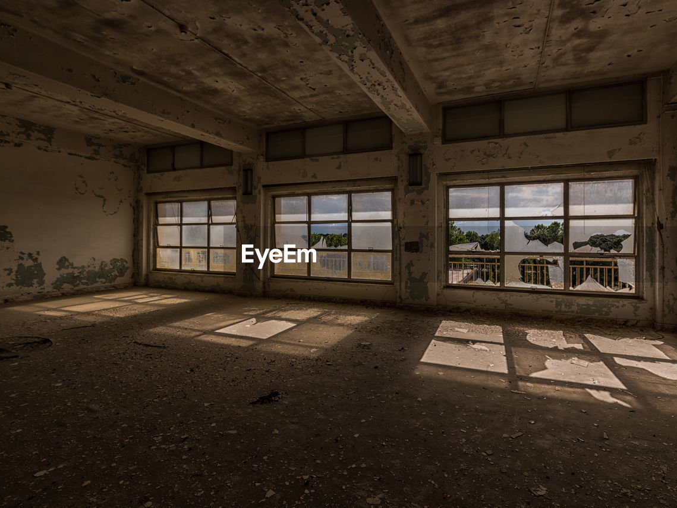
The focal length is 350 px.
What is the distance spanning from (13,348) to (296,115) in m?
4.67

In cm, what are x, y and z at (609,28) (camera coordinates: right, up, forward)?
(256, 213, 333)

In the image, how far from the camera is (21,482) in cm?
156

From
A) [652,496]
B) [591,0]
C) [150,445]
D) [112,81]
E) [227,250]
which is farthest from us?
[227,250]

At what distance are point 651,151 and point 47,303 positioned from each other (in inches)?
353

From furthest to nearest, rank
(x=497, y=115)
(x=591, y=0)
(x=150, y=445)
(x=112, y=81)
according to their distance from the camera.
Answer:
(x=497, y=115) → (x=112, y=81) → (x=591, y=0) → (x=150, y=445)

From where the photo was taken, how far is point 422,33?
11.2 ft

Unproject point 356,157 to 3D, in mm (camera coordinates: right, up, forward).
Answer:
(301, 1586, 5770)

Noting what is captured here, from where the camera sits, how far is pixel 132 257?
783 centimetres

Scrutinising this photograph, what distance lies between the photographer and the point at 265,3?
3012 mm

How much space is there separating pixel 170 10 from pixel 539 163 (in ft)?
15.0

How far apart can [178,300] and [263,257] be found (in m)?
1.64

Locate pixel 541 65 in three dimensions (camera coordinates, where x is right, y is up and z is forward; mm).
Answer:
(2315, 2158, 4026)

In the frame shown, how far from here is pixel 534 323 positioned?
15.0ft

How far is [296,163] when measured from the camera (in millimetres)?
6213

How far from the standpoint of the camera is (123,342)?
367cm

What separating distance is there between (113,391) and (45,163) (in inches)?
227

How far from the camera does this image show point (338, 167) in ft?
19.4

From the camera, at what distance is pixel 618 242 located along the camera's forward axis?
4.59 meters

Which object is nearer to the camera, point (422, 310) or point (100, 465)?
point (100, 465)

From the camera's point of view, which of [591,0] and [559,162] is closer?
[591,0]

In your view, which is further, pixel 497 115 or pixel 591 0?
pixel 497 115

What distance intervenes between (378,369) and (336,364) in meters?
0.37
